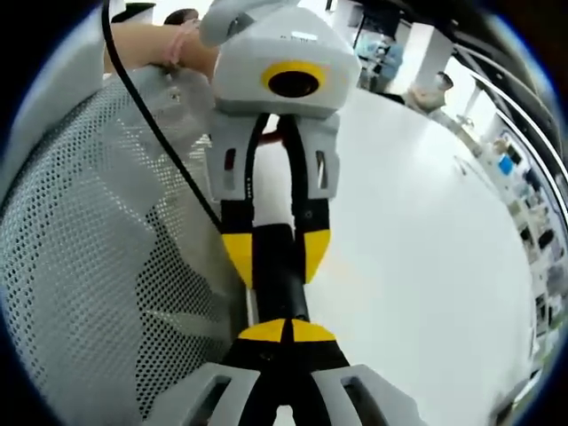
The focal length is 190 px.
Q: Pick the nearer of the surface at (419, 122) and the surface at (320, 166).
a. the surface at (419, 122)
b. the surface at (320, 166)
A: b
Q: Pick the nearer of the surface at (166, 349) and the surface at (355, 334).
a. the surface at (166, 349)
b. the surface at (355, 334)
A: a
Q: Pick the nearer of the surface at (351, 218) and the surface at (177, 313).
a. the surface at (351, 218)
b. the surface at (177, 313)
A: b
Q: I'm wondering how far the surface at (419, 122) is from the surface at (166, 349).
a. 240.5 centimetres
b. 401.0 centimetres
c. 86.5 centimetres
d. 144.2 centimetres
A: c
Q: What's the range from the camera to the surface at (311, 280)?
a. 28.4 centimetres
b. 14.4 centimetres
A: b
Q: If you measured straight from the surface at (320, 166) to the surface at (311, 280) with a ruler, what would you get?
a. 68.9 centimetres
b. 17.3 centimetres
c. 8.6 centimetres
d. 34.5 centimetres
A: c
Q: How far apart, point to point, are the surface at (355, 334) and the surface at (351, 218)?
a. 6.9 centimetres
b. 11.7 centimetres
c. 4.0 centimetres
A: b
